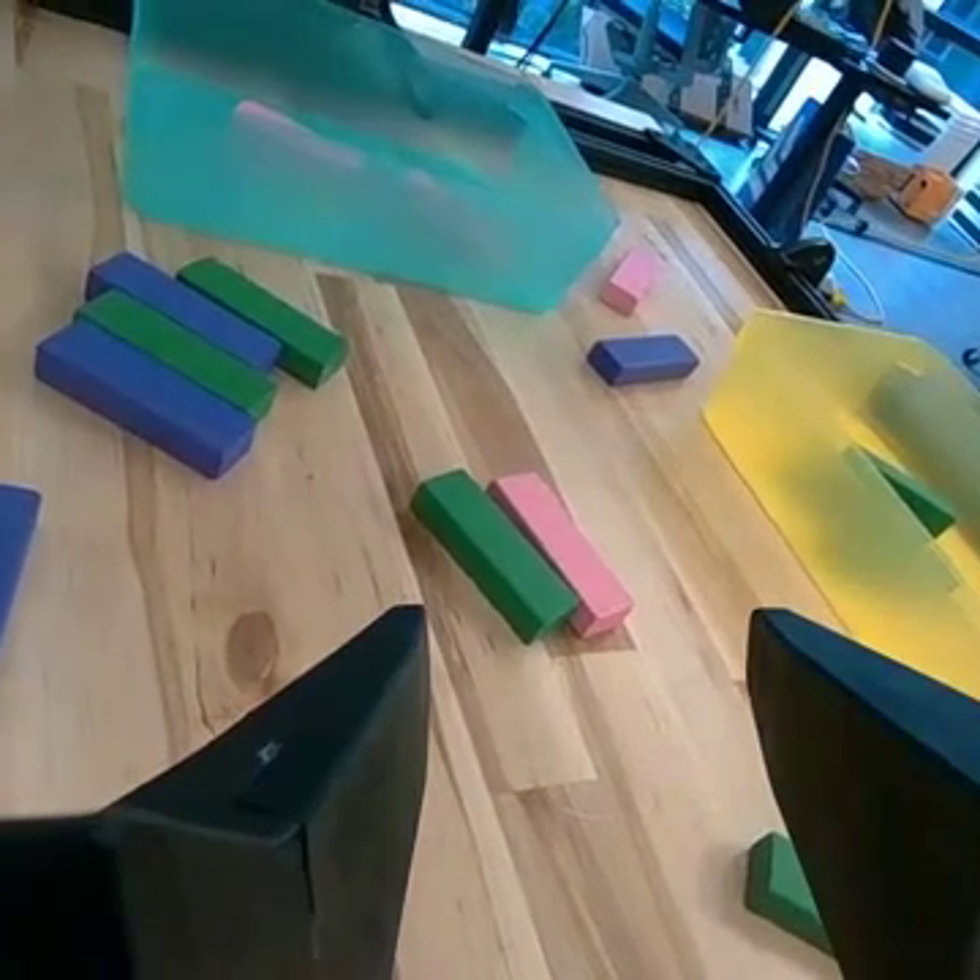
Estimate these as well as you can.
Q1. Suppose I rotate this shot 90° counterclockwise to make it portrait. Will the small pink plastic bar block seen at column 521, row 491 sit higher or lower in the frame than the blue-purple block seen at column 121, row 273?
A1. higher

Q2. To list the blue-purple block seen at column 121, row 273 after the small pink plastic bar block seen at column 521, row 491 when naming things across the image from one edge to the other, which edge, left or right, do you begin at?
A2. right

